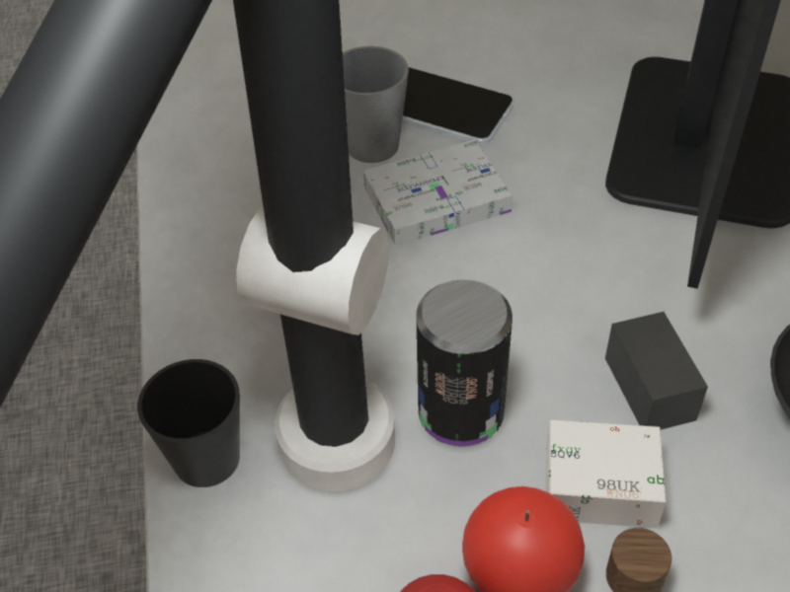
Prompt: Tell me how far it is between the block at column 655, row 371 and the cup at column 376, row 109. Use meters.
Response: approximately 0.349 m

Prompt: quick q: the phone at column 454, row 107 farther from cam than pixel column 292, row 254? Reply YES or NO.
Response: YES

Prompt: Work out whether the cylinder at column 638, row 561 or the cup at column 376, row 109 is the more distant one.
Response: the cup

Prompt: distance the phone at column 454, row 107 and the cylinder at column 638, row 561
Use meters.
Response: approximately 0.516 m

